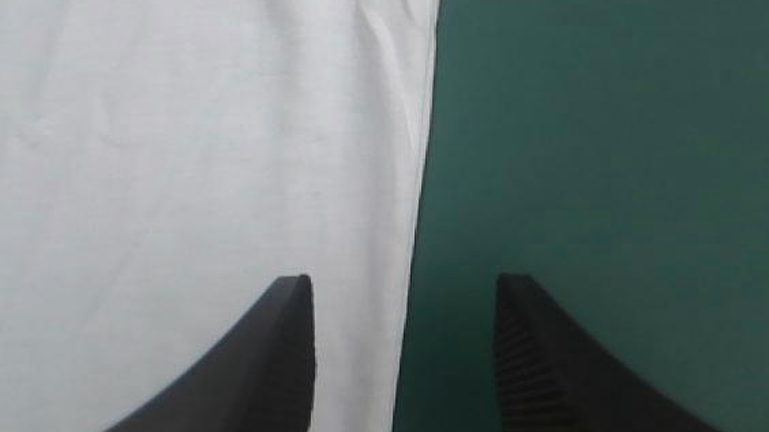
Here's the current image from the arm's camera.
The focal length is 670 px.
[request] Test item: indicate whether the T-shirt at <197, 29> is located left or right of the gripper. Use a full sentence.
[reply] In the photo, the T-shirt at <197, 29> is found to the left of the gripper.
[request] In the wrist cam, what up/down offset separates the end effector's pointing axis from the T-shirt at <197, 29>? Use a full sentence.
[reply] According to the wrist camera, the T-shirt at <197, 29> sits relative to the claw's center line at 1.2 inches up.
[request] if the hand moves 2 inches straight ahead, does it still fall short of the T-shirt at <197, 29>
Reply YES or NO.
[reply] YES
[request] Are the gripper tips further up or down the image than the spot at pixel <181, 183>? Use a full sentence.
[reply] In the image, the gripper tips appear further down.
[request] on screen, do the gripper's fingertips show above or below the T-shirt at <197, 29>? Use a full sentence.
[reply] The gripper's fingertips appear below the T-shirt at <197, 29> in the picture.
